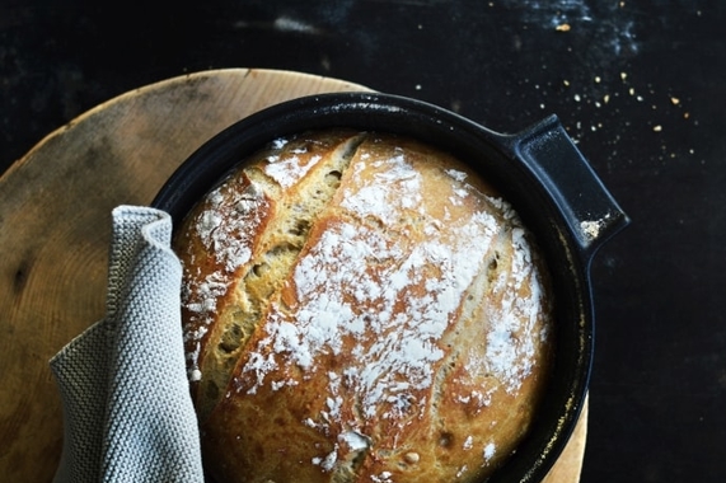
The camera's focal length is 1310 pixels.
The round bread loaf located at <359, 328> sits 0.713 metres from the camera.
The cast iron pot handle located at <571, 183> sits 0.749 metres from the camera.
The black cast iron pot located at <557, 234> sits 0.749 metres from the camera.
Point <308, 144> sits 0.765 metres from the camera.
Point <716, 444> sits 0.991 metres from the camera.
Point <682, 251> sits 0.994 metres from the camera.
